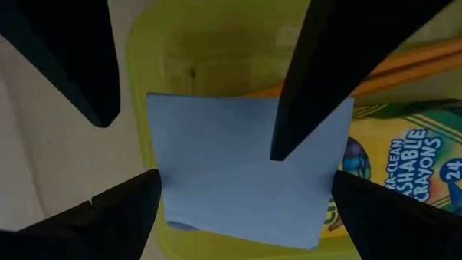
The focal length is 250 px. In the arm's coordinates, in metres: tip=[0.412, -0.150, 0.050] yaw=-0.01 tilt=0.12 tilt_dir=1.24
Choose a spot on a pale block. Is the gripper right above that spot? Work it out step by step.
Pale block: pixel (243, 180)
Going straight down, the gripper lands at: (252, 183)
Error right in the picture ≈ -0.004 m
Error up in the picture ≈ 0.002 m
Picture right, in the arm's axes = (cos(yaw), sin(yaw)) = (cos(-0.01), sin(-0.01)) = (1.000, -0.010)
Picture up, in the arm's axes = (-sin(yaw), cos(yaw)) = (0.010, 1.000)
Move = error right × picture right + error up × picture up = -0.004 × (1.000, -0.010) + 0.002 × (0.010, 1.000) = (-0.004, 0.002) m
New position = tip + move = (0.412, -0.150) + (-0.004, 0.002) = (0.408, -0.148) m
Length of the move = √((-0.004)² + 0.002²) = 0.004 m
Lined up (within 0.02 m)? 0.004 < 0.02, so yes
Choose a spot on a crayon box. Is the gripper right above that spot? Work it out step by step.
Crayon box: pixel (411, 172)
Going straight down, the gripper lands at: (252, 183)
Error right in the picture ≈ 0.099 m
Error up in the picture ≈ -0.009 m (measured parallel to the ground, though from here the point appears above the landing spot)
Picture right, in the arm's axes = (cos(yaw), sin(yaw)) = (cos(-0.01), sin(-0.01)) = (1.000, -0.010)
Picture up, in the arm's axes = (-sin(yaw), cos(yaw)) = (0.010, 1.000)
Move = error right × picture right + error up × picture up = 0.099 × (1.000, -0.010) + (-0.009) × (0.010, 1.000) = (0.099, -0.010) m
New position = tip + move = (0.412, -0.150) + (0.099, -0.010) = (0.511, -0.160) m
Length of the move = √(0.099² + (-0.010)²) = 0.100 m
Lined up (within 0.02 m)? 0.100 ≥ 0.02, so no
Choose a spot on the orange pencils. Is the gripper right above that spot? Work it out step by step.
Orange pencils: pixel (426, 62)
Going straight down, the gripper lands at: (252, 183)
Error right in the picture ≈ 0.106 m
Error up in the picture ≈ 0.054 m
Picture right, in the arm's axes = (cos(yaw), sin(yaw)) = (cos(-0.01), sin(-0.01)) = (1.000, -0.010)
Picture up, in the arm's axes = (-sin(yaw), cos(yaw)) = (0.010, 1.000)
Move = error right × picture right + error up × picture up = 0.106 × (1.000, -0.010) + 0.054 × (0.010, 1.000) = (0.107, 0.053) m
New position = tip + move = (0.412, -0.150) + (0.107, 0.053) = (0.519, -0.097) m
Length of the move = √(0.107² + 0.053²) = 0.119 m
Lined up (within 0.02 m)? 0.119 ≥ 0.02, so no
